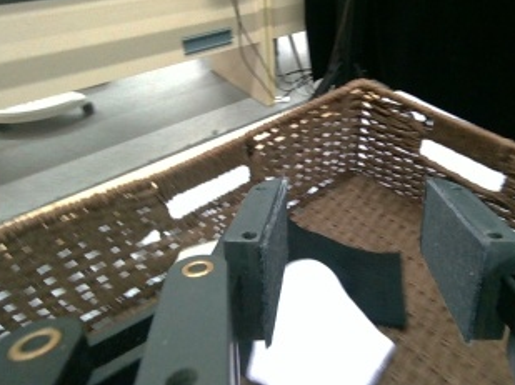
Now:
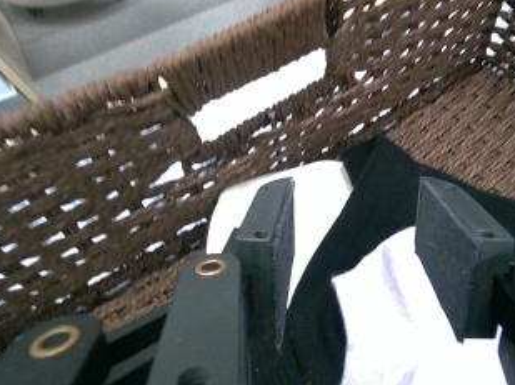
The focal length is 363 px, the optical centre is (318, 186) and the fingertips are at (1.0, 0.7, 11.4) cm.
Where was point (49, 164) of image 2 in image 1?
[86, 227]
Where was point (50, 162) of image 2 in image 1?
[87, 226]
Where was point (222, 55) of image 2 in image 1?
[188, 171]
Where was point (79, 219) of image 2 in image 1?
[91, 263]
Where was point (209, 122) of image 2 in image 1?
[176, 207]
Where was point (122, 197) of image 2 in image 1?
[121, 251]
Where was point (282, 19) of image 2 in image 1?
[221, 152]
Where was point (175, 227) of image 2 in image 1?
[148, 277]
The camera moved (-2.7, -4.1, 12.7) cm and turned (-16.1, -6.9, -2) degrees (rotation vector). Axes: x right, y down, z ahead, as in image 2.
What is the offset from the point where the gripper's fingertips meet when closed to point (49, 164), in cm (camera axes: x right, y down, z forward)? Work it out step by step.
In image 1: (86, 227)
Lens distortion: small
Corrected for the turn = (86, 227) rotated by (16.1, 6.9, 2) degrees = (142, 118)
Parallax in x = 142 - 49 = 93 px
Pixels from centre = 142 - 318 = -176 px
Depth = (focal length * move right - pixels from centre * move ahead) / parallax = (363 * (-2.7) - (-176) * 12.7) / 93 = (-980.1 - (-2235.2)) / 93 = 1255.1 / 93 = 13.5 cm
Right of the camera ~ -10.2 cm
Down from the camera ~ -0.9 cm
From the fingertips = (right, down, depth) - fingertips = (-10.2, -0.9, 13.5) - (1.0, 0.7, 11.4) = (-11.2, -1.6, 2.1) cm
Between the fingers? no
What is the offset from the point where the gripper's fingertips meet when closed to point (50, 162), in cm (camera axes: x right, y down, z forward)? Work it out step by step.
In image 1: (87, 226)
Lens distortion: small
Corrected for the turn = (87, 226) rotated by (16.1, 6.9, 2) degrees = (143, 117)
Parallax in x = 143 - 50 = 93 px
Pixels from centre = 143 - 318 = -175 px
Depth = (focal length * move right - pixels from centre * move ahead) / parallax = (363 * (-2.7) - (-175) * 12.7) / 93 = (-980.1 - (-2222.5)) / 93 = 1242.4 / 93 = 13.4 cm
Right of the camera = (x - centre x) * depth / focal length = (50 - 318) * 13.4 / 363 = -9.9 cm
Down from the camera = (y - centre y) * depth / focal length = (162 - 186) * 13.4 / 363 = -0.9 cm
From the fingertips = (right, down, depth) - fingertips = (-9.9, -0.9, 13.4) - (1.0, 0.7, 11.4) = (-10.9, -1.6, 2.0) cm
Between the fingers? no
